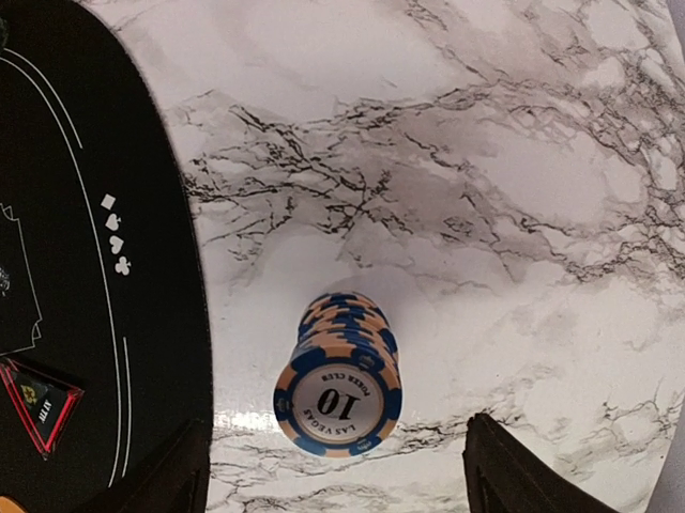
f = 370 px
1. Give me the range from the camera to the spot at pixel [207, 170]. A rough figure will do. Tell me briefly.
Somewhere near 158 mm.
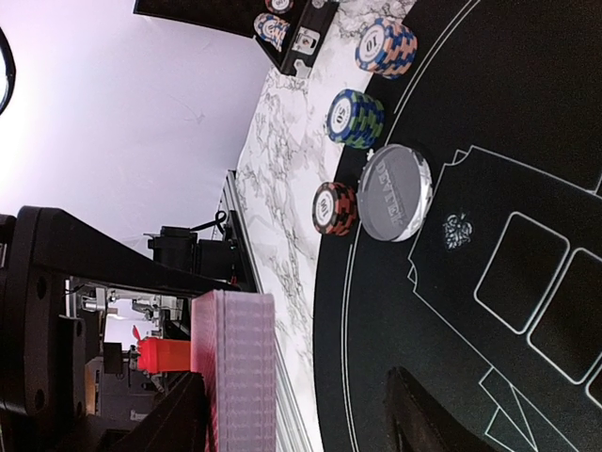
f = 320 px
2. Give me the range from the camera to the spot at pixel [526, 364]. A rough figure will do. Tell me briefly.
Somewhere near 105 mm.
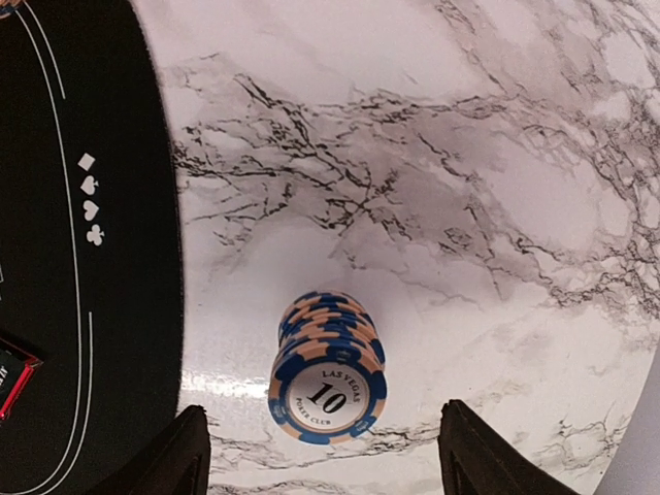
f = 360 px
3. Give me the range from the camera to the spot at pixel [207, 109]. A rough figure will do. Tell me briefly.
Somewhere near 134 mm.
